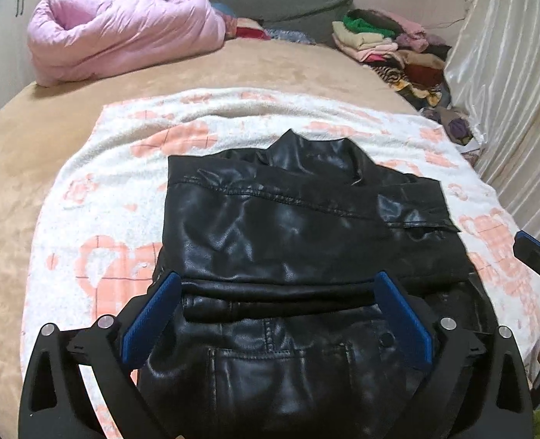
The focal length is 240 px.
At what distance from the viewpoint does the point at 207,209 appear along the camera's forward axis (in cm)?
24.2

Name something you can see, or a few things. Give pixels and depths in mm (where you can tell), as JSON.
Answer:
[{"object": "white-and-pink blanket", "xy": [83, 201], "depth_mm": 254}, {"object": "bed", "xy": [10, 147]}, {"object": "black leather jacket", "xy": [299, 239], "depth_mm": 243}]

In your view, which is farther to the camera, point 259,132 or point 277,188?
point 259,132

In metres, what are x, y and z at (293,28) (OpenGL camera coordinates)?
(0.175, 1.488, -1.416)

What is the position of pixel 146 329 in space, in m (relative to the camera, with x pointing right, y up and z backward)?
(-0.047, -0.042, -0.075)

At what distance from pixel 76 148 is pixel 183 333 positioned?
399mm

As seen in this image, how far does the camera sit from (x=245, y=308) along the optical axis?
0.675ft

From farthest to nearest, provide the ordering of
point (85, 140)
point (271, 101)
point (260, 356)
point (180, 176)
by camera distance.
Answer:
point (271, 101) > point (85, 140) > point (180, 176) > point (260, 356)

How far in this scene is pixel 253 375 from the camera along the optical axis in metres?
0.171

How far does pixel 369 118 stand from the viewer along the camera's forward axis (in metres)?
0.577

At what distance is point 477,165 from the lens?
120.3 centimetres

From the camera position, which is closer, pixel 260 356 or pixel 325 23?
pixel 260 356

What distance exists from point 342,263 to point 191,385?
185mm

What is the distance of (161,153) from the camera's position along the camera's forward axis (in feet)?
1.102

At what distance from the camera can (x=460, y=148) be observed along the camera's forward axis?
1168 millimetres

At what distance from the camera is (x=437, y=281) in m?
0.242

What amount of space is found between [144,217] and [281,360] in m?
0.219

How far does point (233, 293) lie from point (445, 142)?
2.683ft
